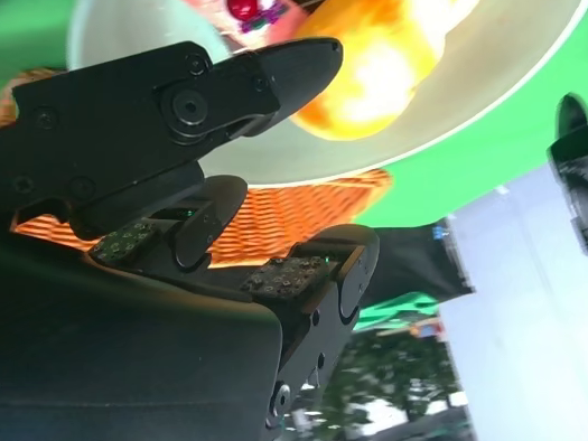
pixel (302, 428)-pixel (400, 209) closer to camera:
pixel (400, 209)
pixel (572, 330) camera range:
208 centimetres
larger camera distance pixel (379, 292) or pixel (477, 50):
pixel (379, 292)
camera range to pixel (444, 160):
52 centimetres
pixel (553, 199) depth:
225 centimetres
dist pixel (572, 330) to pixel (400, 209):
192 centimetres
